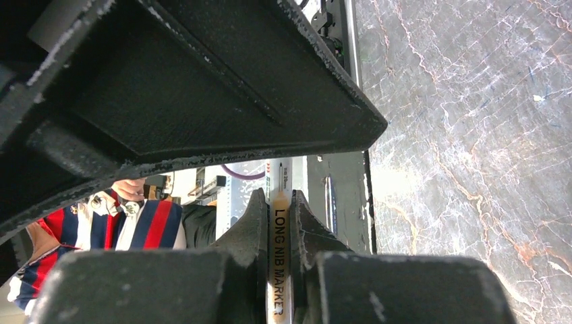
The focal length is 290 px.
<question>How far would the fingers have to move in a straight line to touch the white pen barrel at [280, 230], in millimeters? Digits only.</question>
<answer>57</answer>
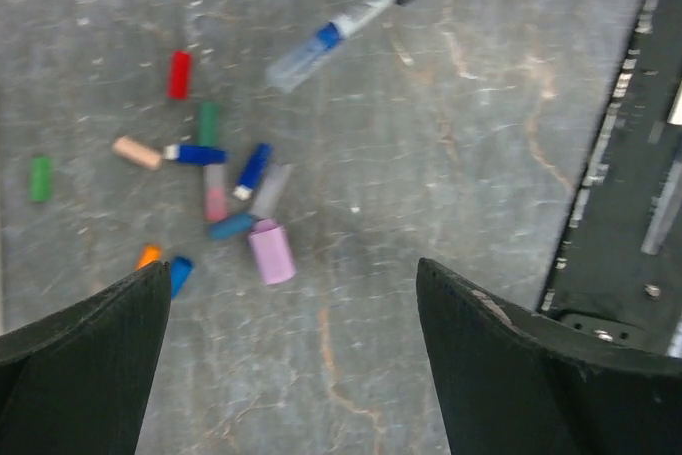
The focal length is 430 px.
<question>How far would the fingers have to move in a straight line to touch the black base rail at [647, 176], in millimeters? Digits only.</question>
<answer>323</answer>
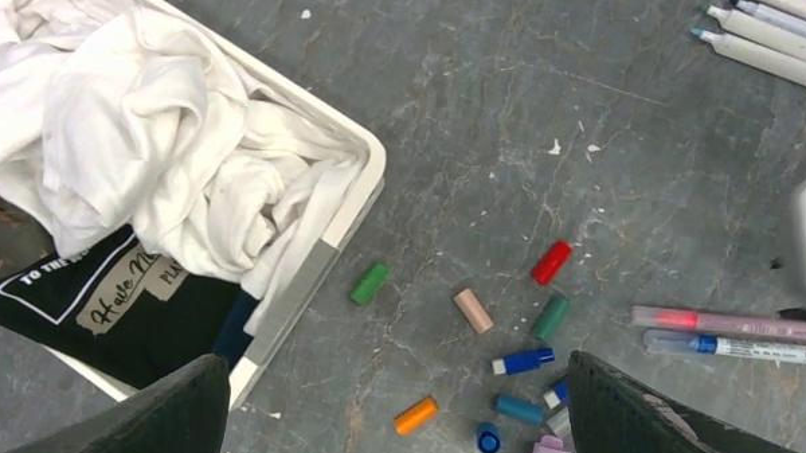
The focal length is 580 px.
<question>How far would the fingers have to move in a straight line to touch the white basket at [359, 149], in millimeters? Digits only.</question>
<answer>216</answer>
